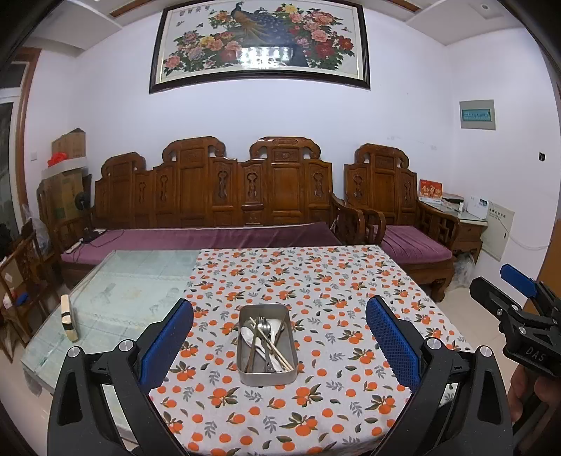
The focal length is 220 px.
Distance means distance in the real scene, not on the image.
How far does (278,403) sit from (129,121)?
2096 millimetres

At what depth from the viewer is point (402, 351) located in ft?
0.23

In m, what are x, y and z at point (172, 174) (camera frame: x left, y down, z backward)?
(0.836, -0.502, -1.476)

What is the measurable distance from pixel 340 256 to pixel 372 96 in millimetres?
1419

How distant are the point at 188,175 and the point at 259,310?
132.6 centimetres

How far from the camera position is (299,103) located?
54.97 inches

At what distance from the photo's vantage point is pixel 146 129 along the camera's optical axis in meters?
1.36

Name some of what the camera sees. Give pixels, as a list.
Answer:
- glass-topped worktop (116, 298)

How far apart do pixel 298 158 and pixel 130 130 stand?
4.811 feet

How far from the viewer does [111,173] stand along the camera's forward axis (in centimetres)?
141.4

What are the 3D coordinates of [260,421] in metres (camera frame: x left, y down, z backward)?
(0.036, 0.333, -0.288)

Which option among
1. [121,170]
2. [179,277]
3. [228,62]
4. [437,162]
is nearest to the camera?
[179,277]

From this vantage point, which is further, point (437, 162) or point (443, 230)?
point (437, 162)

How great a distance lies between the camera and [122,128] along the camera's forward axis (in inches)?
52.14

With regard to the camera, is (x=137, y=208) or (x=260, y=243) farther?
(x=137, y=208)

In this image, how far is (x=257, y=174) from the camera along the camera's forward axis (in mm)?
1522

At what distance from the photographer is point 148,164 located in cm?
147.4

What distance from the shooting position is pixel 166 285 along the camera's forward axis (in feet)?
2.23
